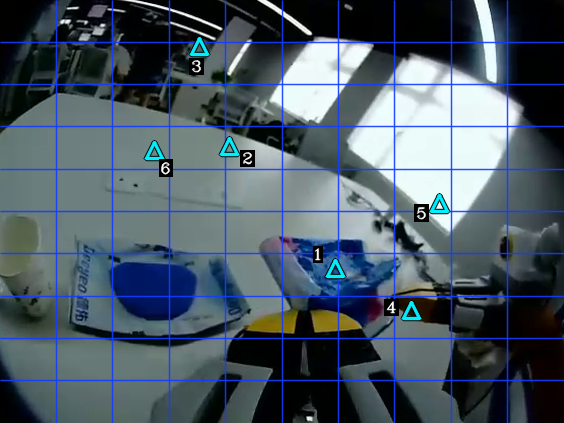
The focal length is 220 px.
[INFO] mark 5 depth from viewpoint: 179 cm
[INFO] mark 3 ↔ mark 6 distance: 536 cm
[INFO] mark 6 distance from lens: 47 cm
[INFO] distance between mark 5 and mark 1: 226 cm
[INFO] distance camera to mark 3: 380 cm
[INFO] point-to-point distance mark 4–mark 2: 76 cm
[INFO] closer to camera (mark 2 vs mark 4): mark 4
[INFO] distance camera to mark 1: 17 cm
